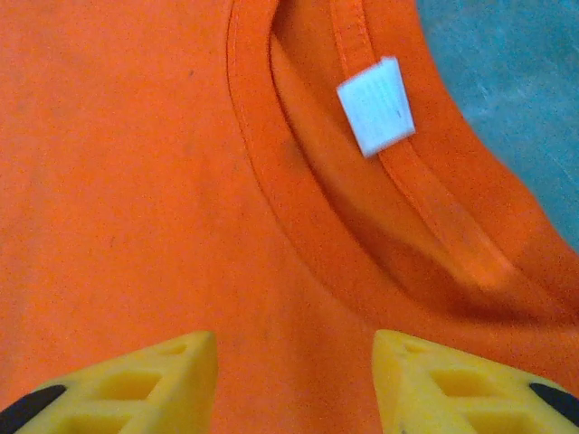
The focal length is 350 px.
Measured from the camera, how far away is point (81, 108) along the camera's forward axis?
17.6cm

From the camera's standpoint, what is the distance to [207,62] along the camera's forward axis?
149 millimetres

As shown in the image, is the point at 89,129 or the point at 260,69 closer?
the point at 260,69

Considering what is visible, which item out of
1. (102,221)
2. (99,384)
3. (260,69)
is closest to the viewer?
(99,384)

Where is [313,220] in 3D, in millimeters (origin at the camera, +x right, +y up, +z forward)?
(7, -2, 131)

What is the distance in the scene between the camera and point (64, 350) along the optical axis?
0.19 metres

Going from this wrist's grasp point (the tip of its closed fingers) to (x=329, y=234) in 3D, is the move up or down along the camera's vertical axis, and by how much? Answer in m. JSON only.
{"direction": "up", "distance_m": 0.028}

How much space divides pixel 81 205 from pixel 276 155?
0.11 metres

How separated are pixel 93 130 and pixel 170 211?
2.41 inches

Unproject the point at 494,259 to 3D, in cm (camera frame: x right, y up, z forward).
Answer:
(6.3, -1.4, 10.9)

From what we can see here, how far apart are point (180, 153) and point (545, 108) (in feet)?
0.44

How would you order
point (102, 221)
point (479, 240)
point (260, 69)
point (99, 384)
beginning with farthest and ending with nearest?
point (102, 221) > point (260, 69) > point (479, 240) > point (99, 384)

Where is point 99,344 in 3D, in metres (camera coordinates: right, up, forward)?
(-0.099, -0.067, 0.178)

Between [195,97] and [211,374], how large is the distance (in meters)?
0.11

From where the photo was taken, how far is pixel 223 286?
150 mm

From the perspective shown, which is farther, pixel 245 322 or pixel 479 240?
pixel 245 322

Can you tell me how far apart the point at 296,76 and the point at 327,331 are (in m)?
0.10

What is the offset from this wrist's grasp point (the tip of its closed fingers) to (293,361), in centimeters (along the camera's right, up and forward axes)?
(0.0, -2.3, 4.6)

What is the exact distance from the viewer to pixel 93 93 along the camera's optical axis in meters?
0.17

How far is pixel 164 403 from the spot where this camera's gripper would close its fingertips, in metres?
0.04

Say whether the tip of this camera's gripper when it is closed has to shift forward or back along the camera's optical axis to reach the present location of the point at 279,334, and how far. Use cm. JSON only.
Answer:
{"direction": "forward", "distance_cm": 4.8}

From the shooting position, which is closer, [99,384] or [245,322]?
[99,384]

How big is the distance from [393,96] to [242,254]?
0.08 meters

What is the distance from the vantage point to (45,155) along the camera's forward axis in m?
0.19

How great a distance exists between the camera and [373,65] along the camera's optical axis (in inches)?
4.75

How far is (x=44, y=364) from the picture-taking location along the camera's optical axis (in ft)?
0.64

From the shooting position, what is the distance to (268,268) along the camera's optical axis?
5.54 inches
